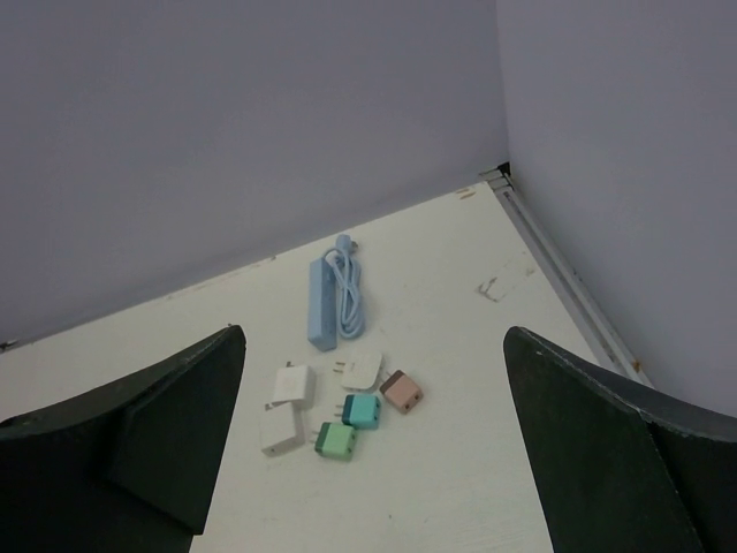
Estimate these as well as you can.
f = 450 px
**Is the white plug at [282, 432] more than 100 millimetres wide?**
Nope

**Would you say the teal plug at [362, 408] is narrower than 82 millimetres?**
Yep

